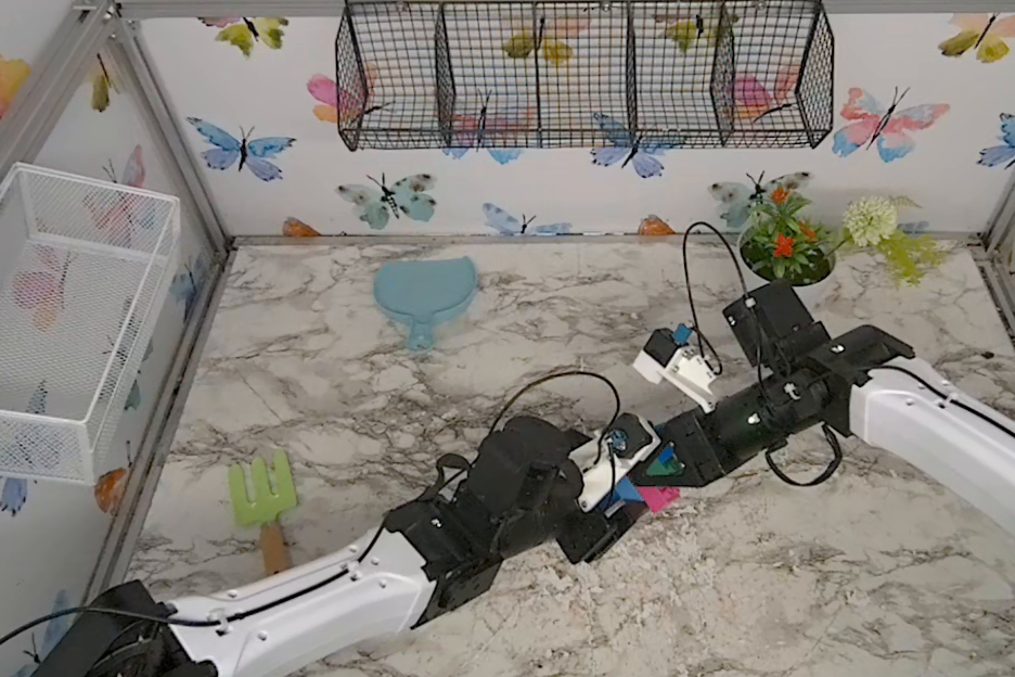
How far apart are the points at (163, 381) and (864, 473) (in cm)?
93.8
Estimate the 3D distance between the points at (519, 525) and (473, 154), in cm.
63.7
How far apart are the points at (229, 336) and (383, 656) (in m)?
0.507
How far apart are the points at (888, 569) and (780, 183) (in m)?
0.561
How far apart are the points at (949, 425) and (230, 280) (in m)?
1.003
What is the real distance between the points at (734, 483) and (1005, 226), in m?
0.620
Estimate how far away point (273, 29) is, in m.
1.007
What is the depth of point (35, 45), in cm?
87.6
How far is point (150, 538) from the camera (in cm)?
93.6
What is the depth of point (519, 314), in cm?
114.9
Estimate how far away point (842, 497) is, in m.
0.972
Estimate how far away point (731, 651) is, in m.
0.855
